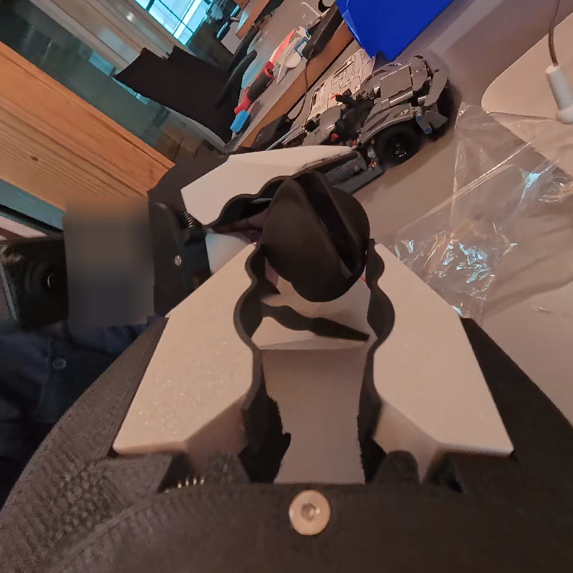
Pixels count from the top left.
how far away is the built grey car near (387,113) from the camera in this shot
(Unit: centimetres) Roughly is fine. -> 33 centimetres
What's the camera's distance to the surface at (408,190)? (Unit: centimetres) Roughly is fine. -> 33 centimetres
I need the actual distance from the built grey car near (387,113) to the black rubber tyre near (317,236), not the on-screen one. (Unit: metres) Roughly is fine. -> 0.27 metres
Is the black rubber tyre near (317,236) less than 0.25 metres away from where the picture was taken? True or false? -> True
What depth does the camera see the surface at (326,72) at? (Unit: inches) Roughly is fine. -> 27 inches
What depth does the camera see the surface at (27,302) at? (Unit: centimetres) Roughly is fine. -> 17 centimetres
